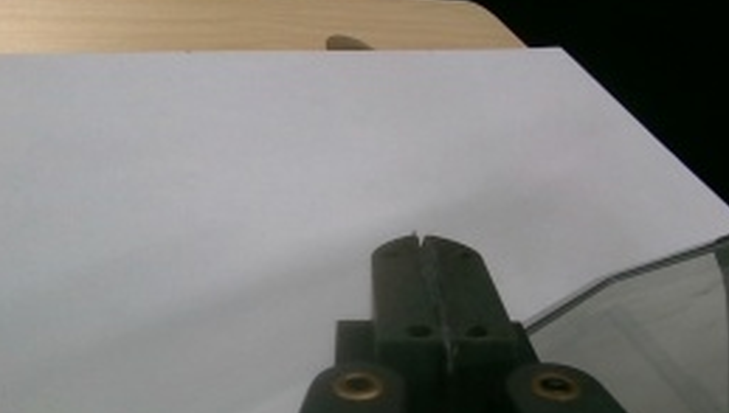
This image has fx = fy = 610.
**Question:** Estimate how far from the lens the point at (499, 243) is. (Unit: millimeters) Roughly is fine. Return JSON.
**Answer:** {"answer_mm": 329}

**Question:** distance from camera to the point at (254, 94) in millimeters? Roughly is fine. Return JSON.
**Answer:** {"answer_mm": 322}

**Question:** distance from camera to the point at (356, 195) in millimeters? Roughly is fine. Return JSON.
**Answer:** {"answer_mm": 301}

